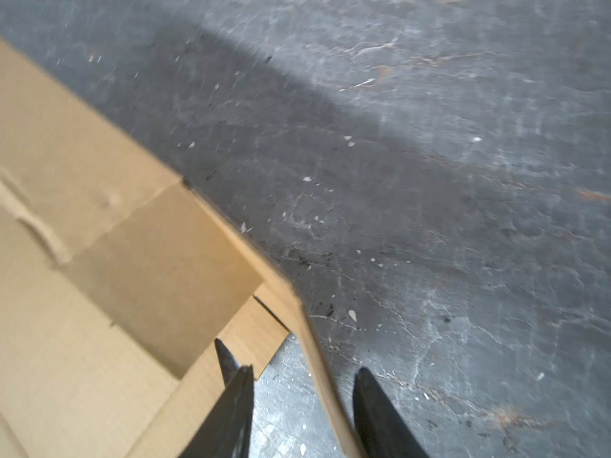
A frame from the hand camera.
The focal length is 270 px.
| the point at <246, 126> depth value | 28.1 cm |
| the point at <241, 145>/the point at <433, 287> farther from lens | The point at <241, 145> |
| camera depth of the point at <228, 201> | 26.8 cm |
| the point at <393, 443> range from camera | 6.2 cm |
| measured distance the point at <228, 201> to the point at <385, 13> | 24.3 cm |
